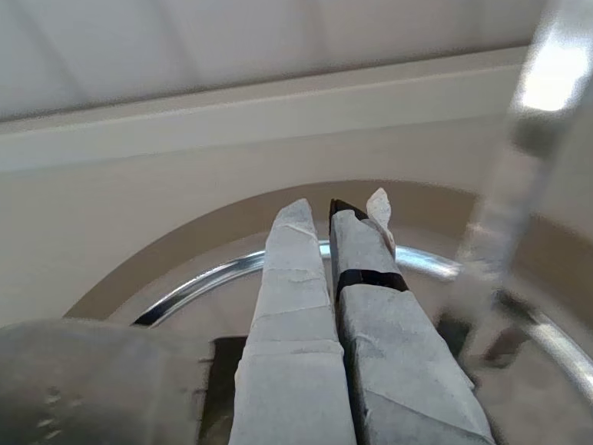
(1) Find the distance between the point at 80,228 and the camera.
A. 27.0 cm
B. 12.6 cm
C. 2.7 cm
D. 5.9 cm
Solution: A
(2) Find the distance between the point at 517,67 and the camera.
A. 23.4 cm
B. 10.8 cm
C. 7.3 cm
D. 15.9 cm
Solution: A
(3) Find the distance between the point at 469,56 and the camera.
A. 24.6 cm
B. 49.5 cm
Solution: A
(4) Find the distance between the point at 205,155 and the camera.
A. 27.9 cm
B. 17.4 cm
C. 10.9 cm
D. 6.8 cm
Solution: A
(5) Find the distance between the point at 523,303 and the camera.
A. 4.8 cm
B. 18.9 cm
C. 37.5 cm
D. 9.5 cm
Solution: B
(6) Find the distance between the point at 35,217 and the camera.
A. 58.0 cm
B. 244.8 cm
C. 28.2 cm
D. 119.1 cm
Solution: C
